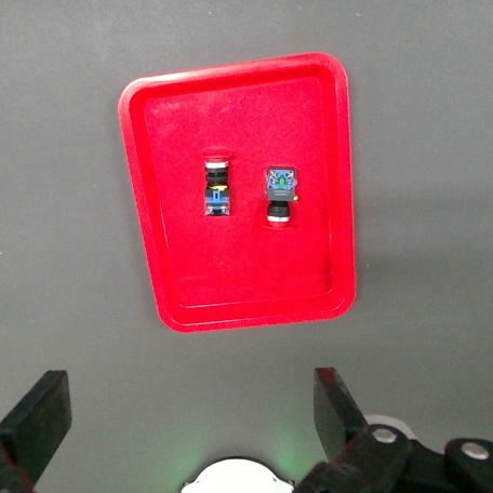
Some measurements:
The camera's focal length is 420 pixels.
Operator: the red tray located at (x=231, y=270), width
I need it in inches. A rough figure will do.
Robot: 10
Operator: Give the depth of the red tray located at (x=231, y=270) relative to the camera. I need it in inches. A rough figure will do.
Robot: 23
